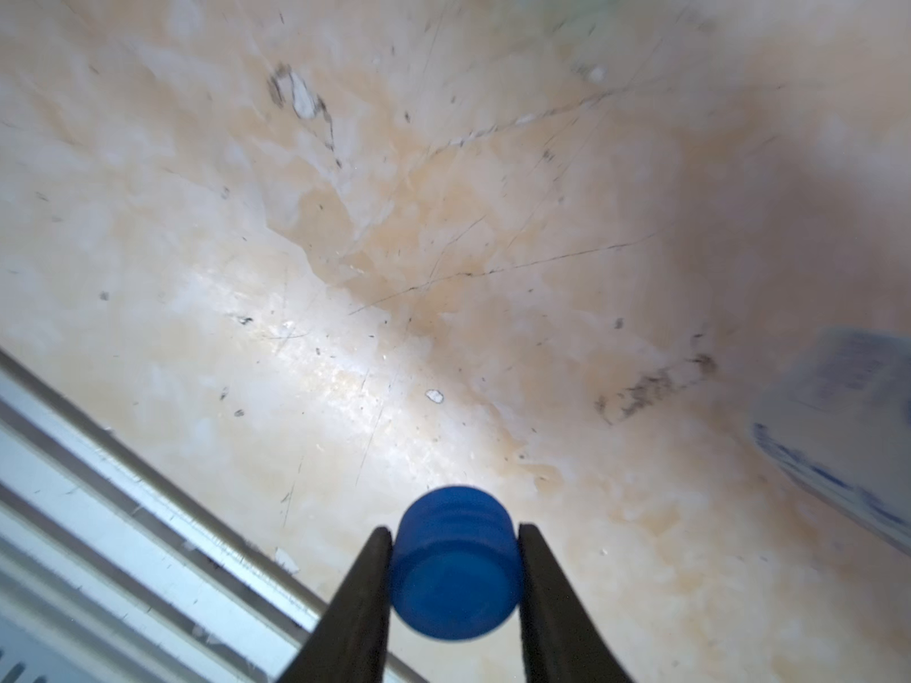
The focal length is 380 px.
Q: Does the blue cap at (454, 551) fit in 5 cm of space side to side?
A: yes
